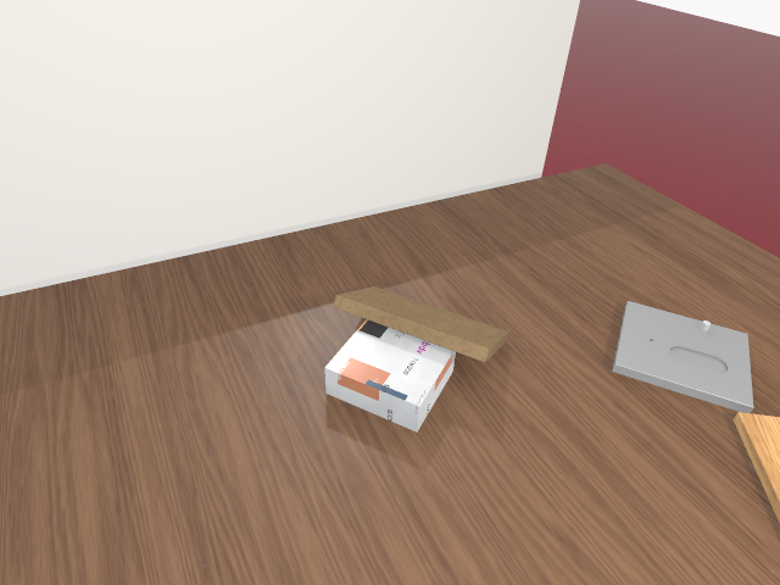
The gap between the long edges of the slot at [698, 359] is 25 mm.
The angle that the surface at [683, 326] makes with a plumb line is 90 deg.
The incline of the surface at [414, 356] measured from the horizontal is 0 deg.
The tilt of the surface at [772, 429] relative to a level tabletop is 0 deg.
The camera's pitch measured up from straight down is 52 deg.
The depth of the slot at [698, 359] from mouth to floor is 3 mm.
